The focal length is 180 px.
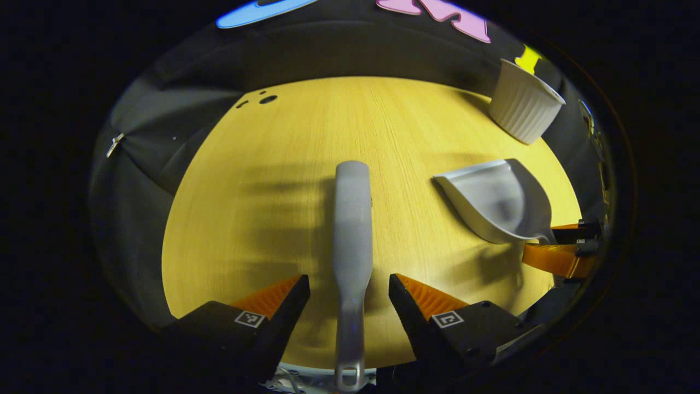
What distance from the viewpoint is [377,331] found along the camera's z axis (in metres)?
0.14

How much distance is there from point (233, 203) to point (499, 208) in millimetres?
395

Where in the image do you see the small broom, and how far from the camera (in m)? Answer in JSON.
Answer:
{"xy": [353, 230], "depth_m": 0.142}

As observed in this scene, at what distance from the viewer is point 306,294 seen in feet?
0.40

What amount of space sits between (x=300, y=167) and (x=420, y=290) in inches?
8.89

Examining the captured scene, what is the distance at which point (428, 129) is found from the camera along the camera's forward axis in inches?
11.07

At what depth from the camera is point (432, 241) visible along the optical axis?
0.18 m

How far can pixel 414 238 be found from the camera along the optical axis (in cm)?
18.7

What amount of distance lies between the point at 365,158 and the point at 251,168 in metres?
0.18

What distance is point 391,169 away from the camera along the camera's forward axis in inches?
9.30

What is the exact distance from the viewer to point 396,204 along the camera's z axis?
210 mm

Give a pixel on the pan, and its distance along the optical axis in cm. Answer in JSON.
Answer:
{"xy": [495, 200], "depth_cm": 19.8}

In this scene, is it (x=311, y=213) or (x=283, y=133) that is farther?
(x=283, y=133)

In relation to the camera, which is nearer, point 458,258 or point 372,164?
point 458,258

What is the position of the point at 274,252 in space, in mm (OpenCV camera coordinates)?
(-88, 70, 185)

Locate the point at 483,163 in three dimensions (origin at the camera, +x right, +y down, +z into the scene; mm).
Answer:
(226, -71, 227)

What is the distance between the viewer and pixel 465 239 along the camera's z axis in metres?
0.18

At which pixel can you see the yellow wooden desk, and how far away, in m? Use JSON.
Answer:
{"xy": [306, 137], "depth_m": 0.277}

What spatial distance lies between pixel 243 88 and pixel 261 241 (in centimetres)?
58.7

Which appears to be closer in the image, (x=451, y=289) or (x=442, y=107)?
(x=451, y=289)
